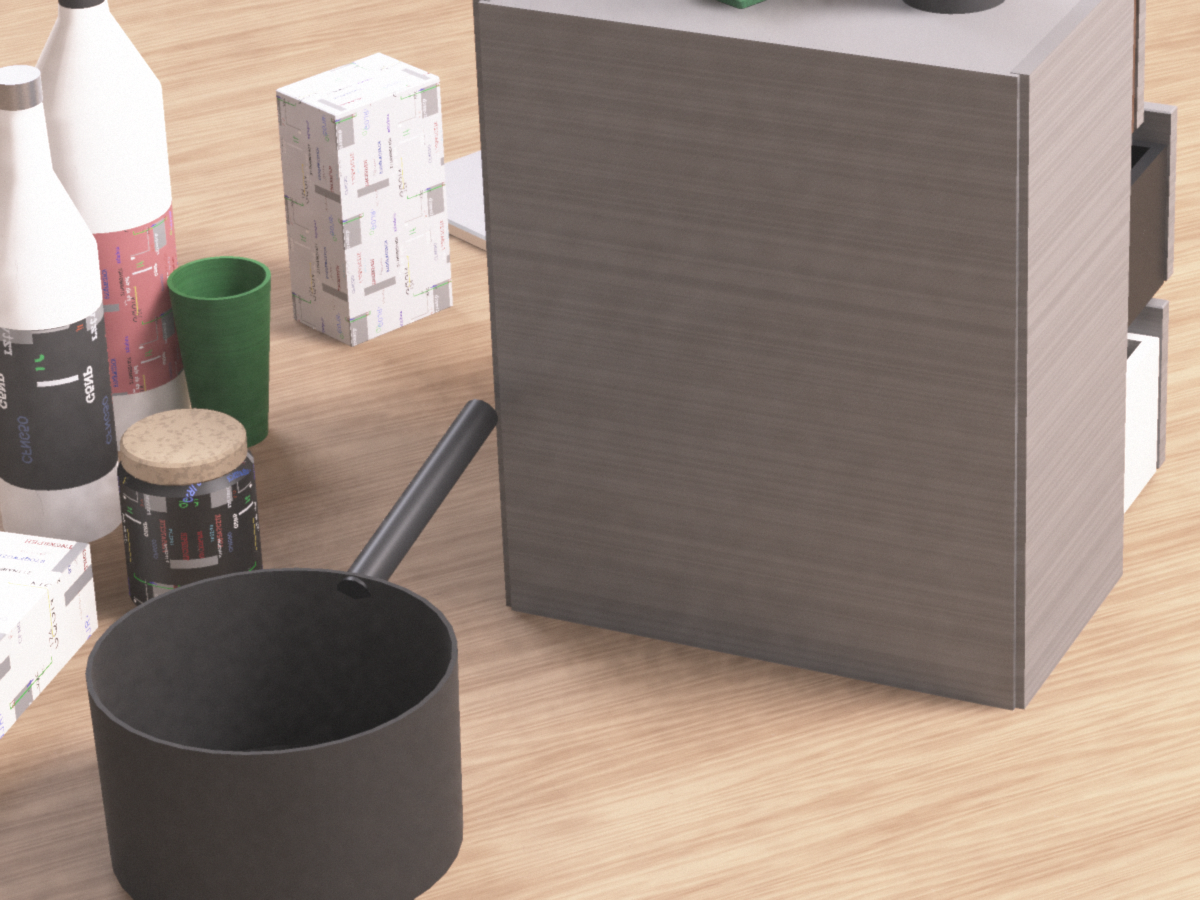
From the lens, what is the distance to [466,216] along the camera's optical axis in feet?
10.025

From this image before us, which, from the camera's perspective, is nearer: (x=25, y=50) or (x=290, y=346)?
(x=290, y=346)

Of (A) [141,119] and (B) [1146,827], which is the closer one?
(B) [1146,827]

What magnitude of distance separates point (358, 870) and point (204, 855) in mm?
81

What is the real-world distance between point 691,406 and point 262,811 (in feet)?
1.254

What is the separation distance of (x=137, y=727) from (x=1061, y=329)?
1.835 feet

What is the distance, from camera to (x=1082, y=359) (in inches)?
95.73

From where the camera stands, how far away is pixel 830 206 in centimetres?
234.8

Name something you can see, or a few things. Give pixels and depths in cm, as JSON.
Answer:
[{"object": "jar", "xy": [186, 501], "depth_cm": 252.5}, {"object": "pot", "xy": [285, 694], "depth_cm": 241.7}]

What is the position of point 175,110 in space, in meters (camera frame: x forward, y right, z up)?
(3.284, -0.326, 0.261)

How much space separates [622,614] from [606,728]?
0.111 metres

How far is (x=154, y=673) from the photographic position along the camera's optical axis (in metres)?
2.373

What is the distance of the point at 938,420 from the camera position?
7.801 feet

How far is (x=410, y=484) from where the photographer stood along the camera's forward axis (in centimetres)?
244.0

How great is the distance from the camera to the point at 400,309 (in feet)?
9.572

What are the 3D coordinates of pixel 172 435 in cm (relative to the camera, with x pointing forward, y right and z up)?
(255.1, -25.5, 0.9)

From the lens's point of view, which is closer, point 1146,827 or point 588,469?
point 1146,827

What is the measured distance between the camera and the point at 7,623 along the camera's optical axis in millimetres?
2458
